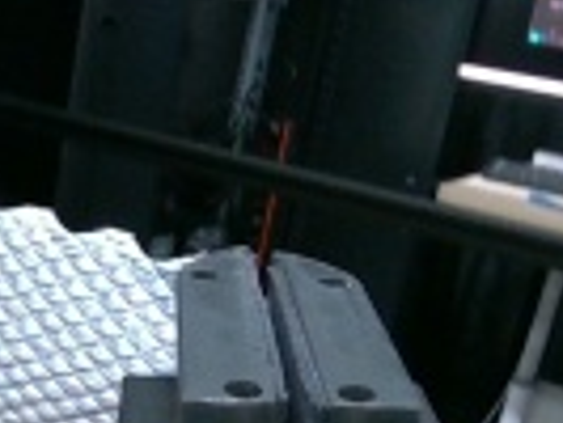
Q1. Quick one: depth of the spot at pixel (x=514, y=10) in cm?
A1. 157

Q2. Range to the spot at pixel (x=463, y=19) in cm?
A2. 152

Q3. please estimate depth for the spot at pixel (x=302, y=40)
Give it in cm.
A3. 210

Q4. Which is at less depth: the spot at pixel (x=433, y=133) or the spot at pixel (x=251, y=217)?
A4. spot at pixel (x=433, y=133)

